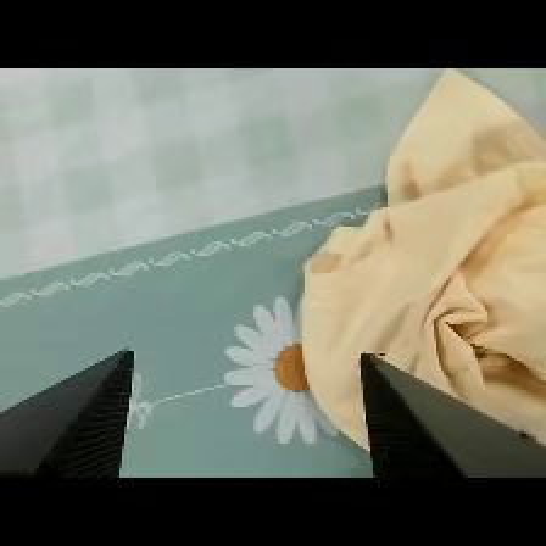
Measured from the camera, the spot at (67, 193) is 497 millimetres away.
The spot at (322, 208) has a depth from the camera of 477 millimetres.
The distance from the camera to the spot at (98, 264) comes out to 490 millimetres.
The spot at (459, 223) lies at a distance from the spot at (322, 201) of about 107 millimetres.
